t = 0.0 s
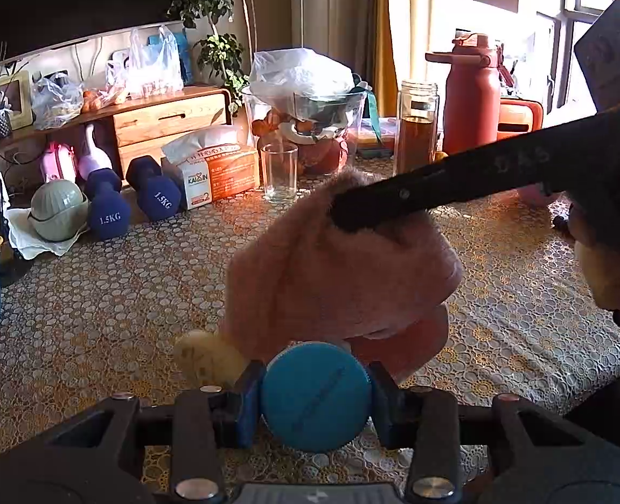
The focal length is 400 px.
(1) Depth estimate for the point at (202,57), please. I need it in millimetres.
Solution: 1680 millimeters
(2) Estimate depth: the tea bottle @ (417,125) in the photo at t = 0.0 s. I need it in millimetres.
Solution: 549 millimeters
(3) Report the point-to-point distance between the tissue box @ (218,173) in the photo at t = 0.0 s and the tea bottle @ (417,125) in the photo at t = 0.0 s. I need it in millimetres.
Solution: 295 millimeters
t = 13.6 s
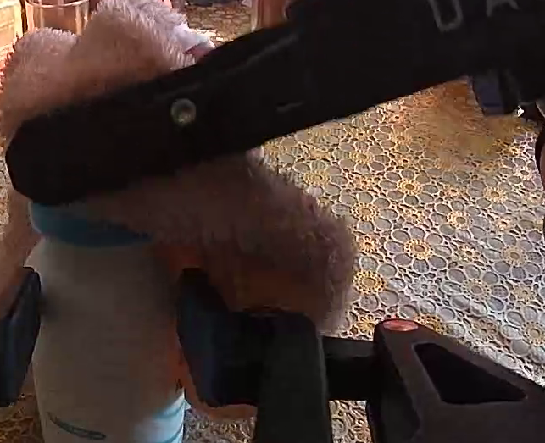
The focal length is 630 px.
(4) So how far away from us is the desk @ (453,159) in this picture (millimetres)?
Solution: 469 millimeters
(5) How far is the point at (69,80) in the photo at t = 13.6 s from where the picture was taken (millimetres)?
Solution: 116 millimeters
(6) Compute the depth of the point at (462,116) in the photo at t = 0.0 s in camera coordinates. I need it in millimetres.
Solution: 619 millimeters
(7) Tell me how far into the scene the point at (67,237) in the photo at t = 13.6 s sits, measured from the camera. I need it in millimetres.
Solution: 120 millimeters
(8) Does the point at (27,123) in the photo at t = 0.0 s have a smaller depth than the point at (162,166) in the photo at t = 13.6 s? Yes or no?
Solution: No
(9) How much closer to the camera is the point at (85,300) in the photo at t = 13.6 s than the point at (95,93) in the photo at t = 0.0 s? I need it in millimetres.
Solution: 1344 millimeters
